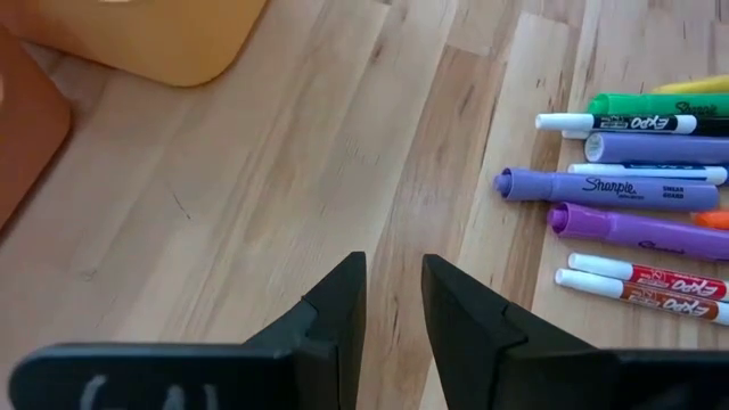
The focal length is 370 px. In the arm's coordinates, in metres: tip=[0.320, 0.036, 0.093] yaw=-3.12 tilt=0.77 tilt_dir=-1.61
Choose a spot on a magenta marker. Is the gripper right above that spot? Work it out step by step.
Magenta marker: pixel (581, 222)
Spot straight below the gripper: (378, 315)
Offset right in the image ~ 0.109 m
Offset up in the image ~ 0.047 m
Image right, in the arm's axes = (cos(yaw), sin(yaw)) = (cos(-3.12), sin(-3.12)) = (-1.000, -0.022)
Image up, in the arm's axes = (-sin(yaw), cos(yaw)) = (0.022, -1.000)
Move = offset right * image right + offset up * image up = 0.109 * (-1.000, -0.022) + 0.047 * (0.022, -1.000) = (-0.108, -0.049) m
Target = tip + move = (0.320, 0.036) + (-0.108, -0.049) = (0.212, -0.013) m
Length of the move = sqrt((-0.108)**2 + (-0.049)**2) = 0.119 m
Lined up (within 0.02 m)? 0.119 >= 0.02, so no
